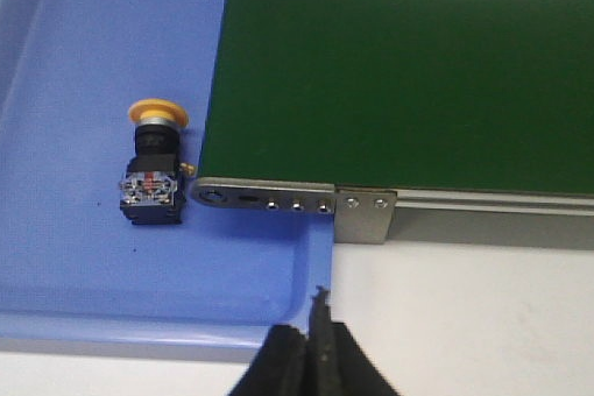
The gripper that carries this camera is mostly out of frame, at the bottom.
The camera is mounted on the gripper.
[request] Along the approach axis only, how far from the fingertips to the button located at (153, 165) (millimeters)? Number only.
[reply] 256
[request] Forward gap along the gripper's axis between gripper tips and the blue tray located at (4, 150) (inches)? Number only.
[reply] 11.7
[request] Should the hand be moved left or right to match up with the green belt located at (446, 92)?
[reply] right
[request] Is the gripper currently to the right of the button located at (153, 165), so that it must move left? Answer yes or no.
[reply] Yes
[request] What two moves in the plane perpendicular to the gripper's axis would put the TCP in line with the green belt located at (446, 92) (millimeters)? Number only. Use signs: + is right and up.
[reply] (84, 31)
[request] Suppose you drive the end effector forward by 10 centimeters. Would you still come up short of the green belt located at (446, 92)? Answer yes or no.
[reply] Yes
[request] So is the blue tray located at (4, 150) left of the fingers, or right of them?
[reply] left
